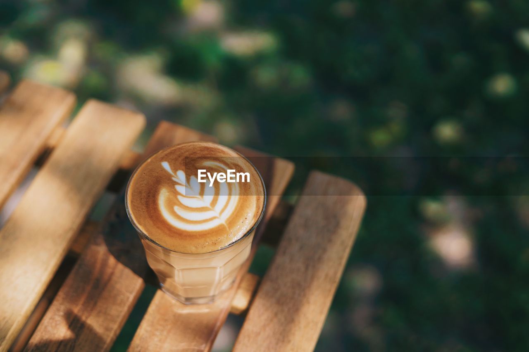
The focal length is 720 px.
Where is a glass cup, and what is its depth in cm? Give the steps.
Pixel: (196, 266)
Endpoints: (154, 270), (247, 257)
Size in pixels = √((247 - 154)² + (270 - 257)²) = 94 px
Real size ≈ 6.1 cm
Distance from the camera = focal length · real size / size in pixels = 720 · 6.1 / 94 = 46.7 cm
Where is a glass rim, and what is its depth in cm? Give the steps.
Pixel: (183, 252)
Endpoints: (125, 199), (265, 205)
Size in pixels = √((265 - 125)² + (205 - 199)²) = 140 px
Real size ≈ 8.5 cm
Distance from the camera = focal length · real size / size in pixels = 720 · 8.5 / 140 = 43.7 cm
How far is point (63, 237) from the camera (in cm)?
50.6
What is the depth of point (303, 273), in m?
0.51
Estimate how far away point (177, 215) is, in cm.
43.8
